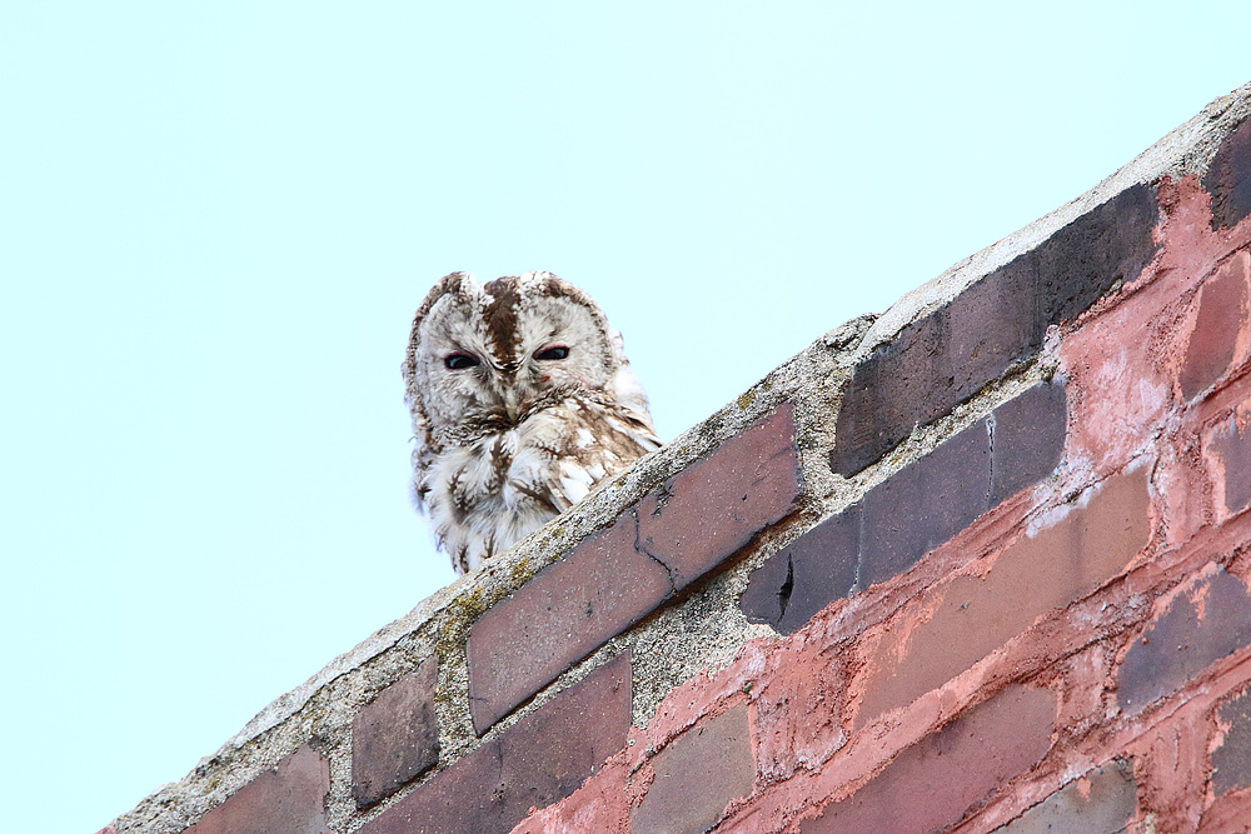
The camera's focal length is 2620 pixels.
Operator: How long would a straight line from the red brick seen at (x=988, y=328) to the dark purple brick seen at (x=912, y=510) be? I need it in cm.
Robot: From the red brick seen at (x=988, y=328) to the dark purple brick seen at (x=912, y=510) it is 11.9 centimeters.
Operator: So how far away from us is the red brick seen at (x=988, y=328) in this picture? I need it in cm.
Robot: Along the camera's viewing axis, the red brick seen at (x=988, y=328) is 153.1 centimeters out.
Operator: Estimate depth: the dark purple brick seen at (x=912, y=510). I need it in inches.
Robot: The dark purple brick seen at (x=912, y=510) has a depth from the camera of 59.3 inches.
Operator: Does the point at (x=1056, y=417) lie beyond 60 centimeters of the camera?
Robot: yes
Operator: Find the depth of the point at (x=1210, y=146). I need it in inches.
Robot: Looking through the camera, the point at (x=1210, y=146) is about 57.9 inches away.
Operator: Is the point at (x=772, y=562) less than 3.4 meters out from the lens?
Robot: yes
